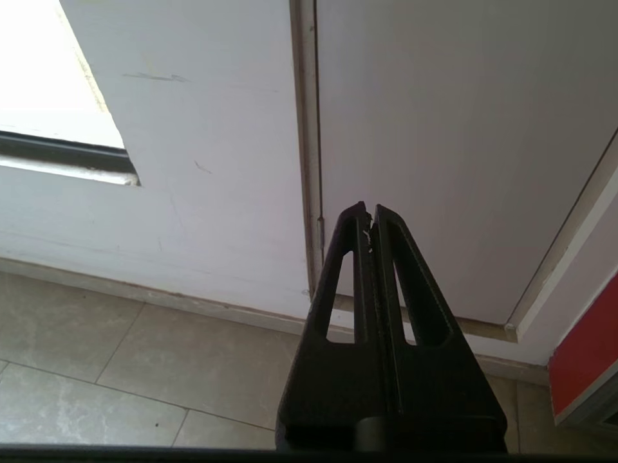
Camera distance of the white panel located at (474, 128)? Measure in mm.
694 mm
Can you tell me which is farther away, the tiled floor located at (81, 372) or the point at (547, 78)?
The tiled floor located at (81, 372)
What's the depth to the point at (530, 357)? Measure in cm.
105.3 cm
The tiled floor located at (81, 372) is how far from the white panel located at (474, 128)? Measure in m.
1.207 m
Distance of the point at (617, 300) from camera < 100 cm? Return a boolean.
True
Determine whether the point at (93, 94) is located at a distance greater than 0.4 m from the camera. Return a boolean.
True
